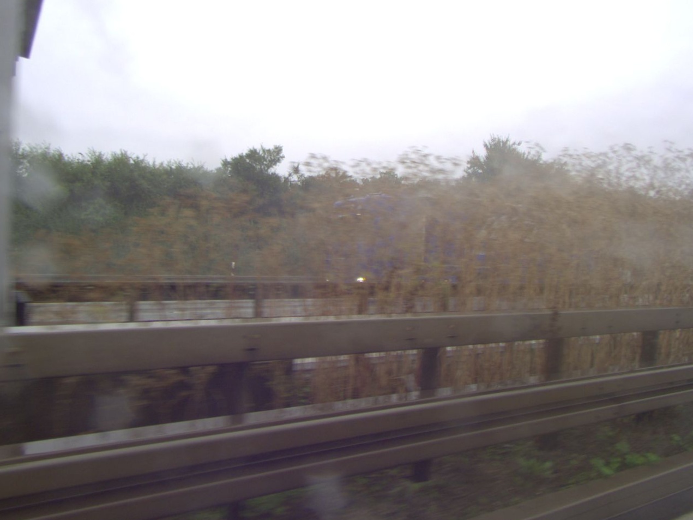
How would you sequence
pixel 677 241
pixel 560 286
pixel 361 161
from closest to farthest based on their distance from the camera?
pixel 560 286, pixel 361 161, pixel 677 241

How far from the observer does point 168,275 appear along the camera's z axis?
4862 mm

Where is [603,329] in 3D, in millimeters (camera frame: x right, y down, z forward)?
(2053, 544, 4543)

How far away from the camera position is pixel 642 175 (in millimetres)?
6050

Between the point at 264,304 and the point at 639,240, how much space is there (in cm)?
329

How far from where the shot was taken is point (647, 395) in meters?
4.28

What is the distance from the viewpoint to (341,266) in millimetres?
5012

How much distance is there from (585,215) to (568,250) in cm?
42

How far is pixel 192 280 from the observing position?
16.0 ft

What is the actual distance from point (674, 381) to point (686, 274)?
0.98 metres

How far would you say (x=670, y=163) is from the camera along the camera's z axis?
226 inches

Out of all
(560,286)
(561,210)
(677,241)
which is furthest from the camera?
(677,241)

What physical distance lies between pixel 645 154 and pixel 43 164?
26225 millimetres

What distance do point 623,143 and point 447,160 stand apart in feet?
8.10

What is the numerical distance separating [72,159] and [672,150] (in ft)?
85.8

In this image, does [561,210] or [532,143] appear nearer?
[561,210]

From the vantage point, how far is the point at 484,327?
11.7 ft

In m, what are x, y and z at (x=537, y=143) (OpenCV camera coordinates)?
(1.87, -1.11, 5.52)

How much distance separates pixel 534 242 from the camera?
4.10 m

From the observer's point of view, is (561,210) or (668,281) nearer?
(561,210)

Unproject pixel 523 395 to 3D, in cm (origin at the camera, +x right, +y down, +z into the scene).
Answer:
(106, 79, 334)

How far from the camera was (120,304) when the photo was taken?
14.6 ft

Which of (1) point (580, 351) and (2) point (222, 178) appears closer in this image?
(2) point (222, 178)
